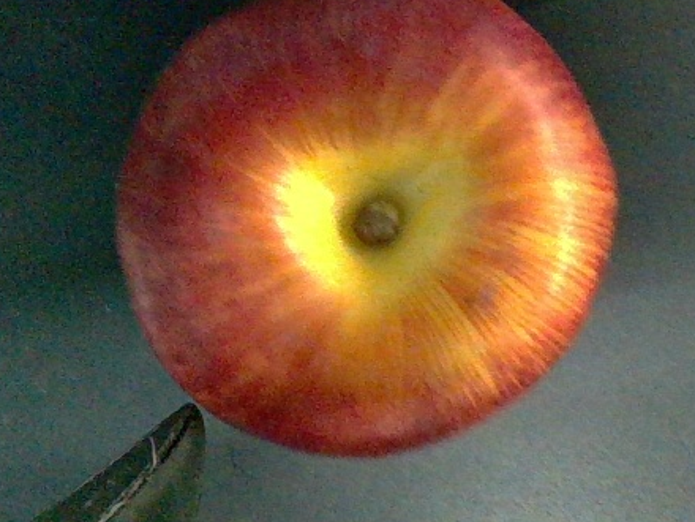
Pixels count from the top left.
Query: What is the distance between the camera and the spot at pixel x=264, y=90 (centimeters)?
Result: Approximately 8.5 centimeters.
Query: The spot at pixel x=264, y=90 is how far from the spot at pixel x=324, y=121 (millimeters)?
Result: Approximately 9 millimeters.
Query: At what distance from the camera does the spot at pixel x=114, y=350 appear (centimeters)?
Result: Approximately 15.5 centimeters.
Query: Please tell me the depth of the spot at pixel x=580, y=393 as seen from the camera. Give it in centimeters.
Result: Approximately 14.6 centimeters.
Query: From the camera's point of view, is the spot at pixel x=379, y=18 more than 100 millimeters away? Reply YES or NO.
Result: NO.
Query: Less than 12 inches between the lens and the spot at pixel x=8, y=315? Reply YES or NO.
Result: YES.
